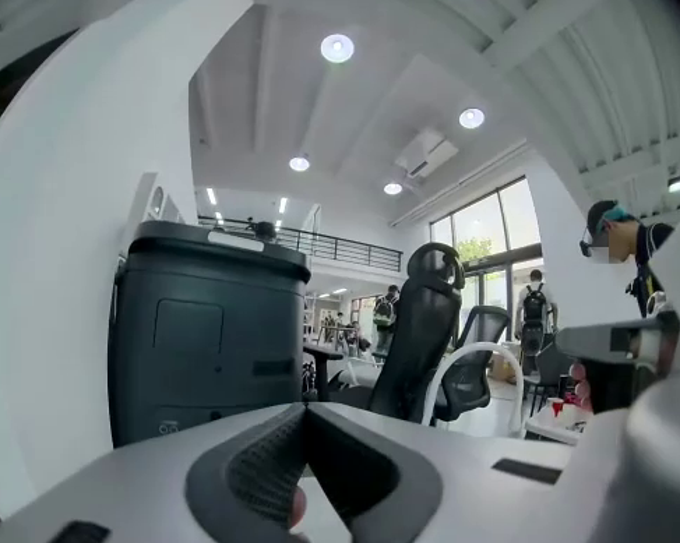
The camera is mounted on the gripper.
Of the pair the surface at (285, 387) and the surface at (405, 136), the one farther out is the surface at (405, 136).
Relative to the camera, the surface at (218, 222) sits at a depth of 5.2 meters.
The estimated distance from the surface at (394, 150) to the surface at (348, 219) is 2.4 meters.
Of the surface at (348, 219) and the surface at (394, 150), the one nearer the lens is the surface at (394, 150).
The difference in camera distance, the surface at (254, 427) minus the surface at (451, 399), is -0.8 meters.
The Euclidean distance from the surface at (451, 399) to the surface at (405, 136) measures 5.5 meters.
